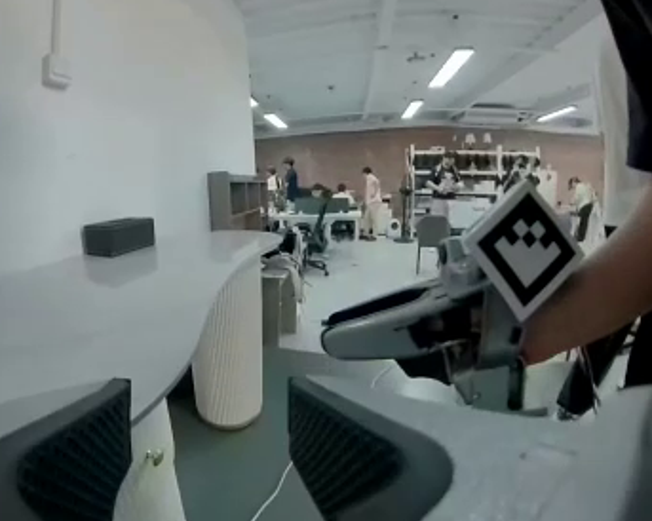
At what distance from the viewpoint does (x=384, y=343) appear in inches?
8.46

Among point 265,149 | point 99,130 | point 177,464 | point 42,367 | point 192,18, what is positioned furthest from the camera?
point 265,149

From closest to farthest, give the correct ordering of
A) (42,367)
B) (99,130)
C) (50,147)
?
(42,367)
(50,147)
(99,130)

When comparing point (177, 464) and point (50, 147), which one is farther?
point (177, 464)

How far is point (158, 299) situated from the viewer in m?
0.422

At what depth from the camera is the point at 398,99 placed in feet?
17.165

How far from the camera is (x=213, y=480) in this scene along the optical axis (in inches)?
31.53

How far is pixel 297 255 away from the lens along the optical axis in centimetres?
199.0

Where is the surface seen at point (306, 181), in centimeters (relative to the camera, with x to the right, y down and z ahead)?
(-31.8, -150.0, 543.0)

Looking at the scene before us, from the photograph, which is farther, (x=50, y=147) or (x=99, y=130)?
(x=99, y=130)

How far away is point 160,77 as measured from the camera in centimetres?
98.4

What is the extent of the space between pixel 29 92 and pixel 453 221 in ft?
14.475

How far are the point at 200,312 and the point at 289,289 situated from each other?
1.413m

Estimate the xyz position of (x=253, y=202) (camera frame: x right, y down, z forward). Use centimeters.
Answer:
(-52.4, -43.8, 207.7)

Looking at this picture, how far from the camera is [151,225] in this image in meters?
0.825

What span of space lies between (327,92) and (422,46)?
1915mm

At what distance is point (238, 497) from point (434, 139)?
6.579m

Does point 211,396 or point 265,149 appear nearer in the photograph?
point 211,396

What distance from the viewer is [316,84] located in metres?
4.331

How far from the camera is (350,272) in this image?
421.3 cm

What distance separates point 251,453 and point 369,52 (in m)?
4.225

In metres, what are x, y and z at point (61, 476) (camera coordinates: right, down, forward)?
(-0.071, 0.069, 0.050)

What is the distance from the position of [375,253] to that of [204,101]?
4.226 m
